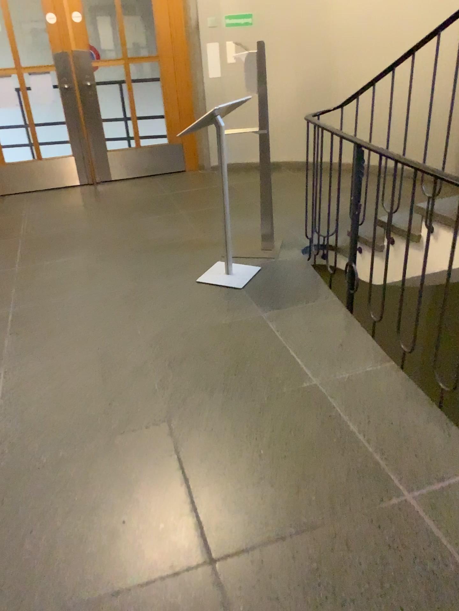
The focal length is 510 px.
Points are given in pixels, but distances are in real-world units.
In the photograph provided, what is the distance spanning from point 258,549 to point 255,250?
2.34 metres

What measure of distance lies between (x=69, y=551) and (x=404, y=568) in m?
1.02

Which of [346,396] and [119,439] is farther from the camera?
[346,396]

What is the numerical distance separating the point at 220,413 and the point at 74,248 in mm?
2306

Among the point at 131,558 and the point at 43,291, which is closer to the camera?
the point at 131,558

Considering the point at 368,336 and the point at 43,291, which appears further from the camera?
the point at 43,291

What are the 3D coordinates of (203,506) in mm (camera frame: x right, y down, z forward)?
(-86, 707, 1723)

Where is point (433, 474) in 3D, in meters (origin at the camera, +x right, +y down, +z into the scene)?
(0.72, 0.62, 1.78)

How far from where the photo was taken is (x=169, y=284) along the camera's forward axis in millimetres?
3264

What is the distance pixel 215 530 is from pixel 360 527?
1.53ft

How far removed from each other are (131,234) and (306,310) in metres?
1.86

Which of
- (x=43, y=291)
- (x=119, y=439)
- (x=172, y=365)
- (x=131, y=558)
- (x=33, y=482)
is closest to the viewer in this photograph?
(x=131, y=558)

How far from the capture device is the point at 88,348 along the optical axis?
2.64m

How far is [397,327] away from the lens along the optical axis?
7.86 feet

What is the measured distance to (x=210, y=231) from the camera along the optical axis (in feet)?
13.4

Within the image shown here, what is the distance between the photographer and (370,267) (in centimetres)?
306

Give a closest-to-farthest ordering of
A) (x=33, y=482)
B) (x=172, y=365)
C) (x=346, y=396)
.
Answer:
(x=33, y=482) → (x=346, y=396) → (x=172, y=365)

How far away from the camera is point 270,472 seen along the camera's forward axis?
1834 millimetres

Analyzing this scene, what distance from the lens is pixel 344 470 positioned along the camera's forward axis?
5.98ft

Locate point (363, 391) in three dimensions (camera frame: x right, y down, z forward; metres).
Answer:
(0.59, 0.40, 2.21)

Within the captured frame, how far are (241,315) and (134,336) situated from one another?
608 mm

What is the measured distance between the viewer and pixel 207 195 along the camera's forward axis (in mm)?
4898

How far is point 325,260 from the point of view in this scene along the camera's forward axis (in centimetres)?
346
